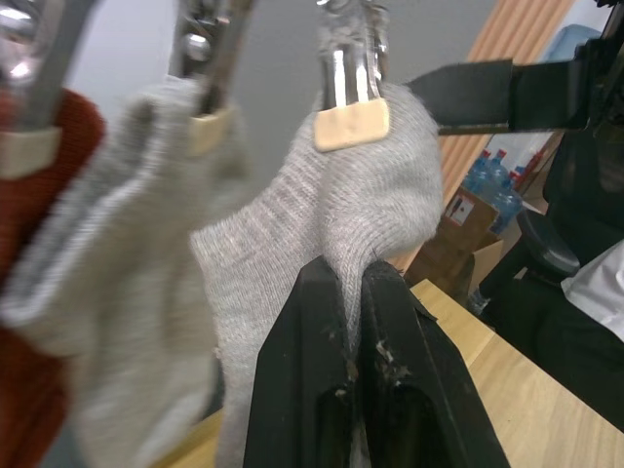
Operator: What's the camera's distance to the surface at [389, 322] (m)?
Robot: 0.068 meters
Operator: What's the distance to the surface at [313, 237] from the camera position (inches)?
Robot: 4.0 inches
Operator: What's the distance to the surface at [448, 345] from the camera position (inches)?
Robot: 2.7 inches
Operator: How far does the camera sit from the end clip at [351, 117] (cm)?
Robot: 10.6 centimeters
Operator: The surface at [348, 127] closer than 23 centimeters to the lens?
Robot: Yes
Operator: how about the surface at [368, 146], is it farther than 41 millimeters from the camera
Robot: Yes
